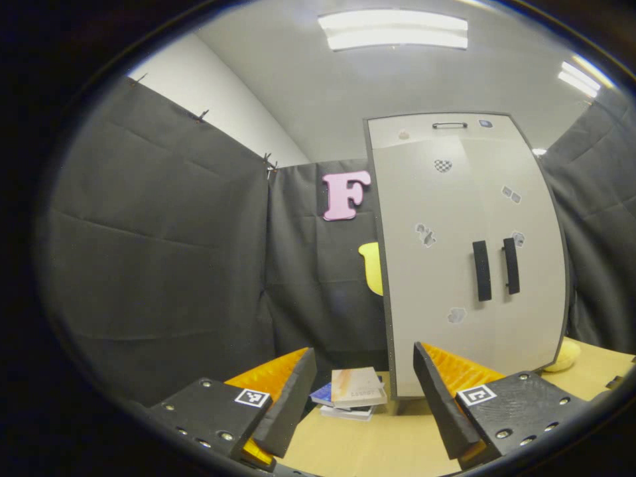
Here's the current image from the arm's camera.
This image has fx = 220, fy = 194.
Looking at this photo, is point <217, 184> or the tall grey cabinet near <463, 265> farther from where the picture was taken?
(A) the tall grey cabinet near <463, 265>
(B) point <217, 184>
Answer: (B)
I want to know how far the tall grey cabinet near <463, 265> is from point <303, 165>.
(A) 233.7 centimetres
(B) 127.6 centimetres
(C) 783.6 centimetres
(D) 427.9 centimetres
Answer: (B)
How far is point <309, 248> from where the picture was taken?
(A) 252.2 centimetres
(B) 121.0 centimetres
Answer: (B)
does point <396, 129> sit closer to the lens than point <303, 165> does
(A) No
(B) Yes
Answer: (B)
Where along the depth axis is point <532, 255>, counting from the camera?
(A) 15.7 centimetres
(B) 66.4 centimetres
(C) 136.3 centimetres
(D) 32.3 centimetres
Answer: (D)
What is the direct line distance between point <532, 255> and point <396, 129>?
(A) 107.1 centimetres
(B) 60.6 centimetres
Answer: (B)
